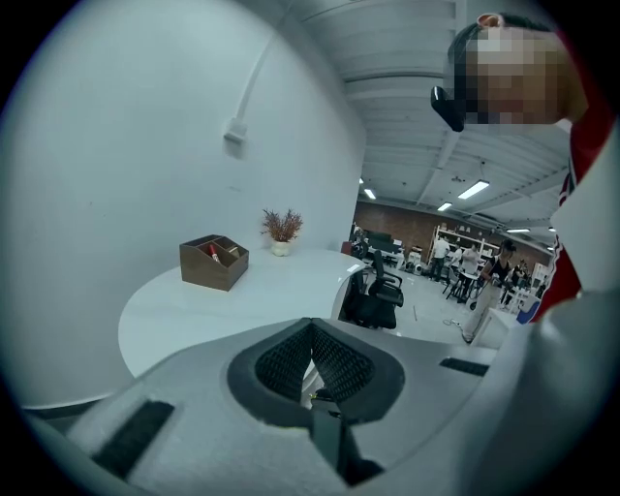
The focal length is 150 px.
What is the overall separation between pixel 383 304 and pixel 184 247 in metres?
1.530

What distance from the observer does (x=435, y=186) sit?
10.130ft

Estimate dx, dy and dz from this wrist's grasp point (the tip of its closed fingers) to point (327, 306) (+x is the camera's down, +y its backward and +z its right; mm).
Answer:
(122, -298, 44)

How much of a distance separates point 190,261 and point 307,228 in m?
0.971

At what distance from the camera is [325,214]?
4.772 ft

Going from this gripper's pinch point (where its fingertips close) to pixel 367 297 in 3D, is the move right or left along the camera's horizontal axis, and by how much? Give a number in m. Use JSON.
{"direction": "right", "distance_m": 0.688}

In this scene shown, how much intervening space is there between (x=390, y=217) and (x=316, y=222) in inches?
174.10

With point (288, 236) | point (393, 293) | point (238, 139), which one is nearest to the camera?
point (238, 139)

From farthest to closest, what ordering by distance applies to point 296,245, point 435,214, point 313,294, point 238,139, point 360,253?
point 435,214 > point 360,253 > point 296,245 > point 238,139 > point 313,294

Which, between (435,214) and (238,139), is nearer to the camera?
(238,139)

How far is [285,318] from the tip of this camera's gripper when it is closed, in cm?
26.2

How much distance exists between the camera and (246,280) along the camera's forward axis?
0.475 m

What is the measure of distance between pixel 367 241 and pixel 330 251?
3.206 metres

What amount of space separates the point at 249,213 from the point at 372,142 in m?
2.837

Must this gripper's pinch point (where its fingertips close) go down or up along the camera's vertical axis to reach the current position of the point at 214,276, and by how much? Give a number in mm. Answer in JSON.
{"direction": "down", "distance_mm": 32}

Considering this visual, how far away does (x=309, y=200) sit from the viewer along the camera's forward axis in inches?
45.89

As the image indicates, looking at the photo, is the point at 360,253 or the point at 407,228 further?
the point at 407,228

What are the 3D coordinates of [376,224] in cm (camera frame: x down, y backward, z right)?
(-79.5, -482.6, 231.6)

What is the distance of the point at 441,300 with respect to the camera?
8.814 feet

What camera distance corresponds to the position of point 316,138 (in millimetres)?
1017

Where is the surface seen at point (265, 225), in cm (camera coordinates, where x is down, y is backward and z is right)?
(-12.9, -83.8, -26.3)

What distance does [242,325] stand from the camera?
10.94 inches

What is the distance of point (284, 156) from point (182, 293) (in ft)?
2.886

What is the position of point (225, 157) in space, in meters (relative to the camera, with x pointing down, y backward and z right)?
(-0.402, -0.539, -0.381)

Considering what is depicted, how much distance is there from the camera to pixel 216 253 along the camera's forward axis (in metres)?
0.442

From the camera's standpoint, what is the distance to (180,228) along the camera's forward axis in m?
0.468

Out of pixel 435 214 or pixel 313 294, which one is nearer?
pixel 313 294
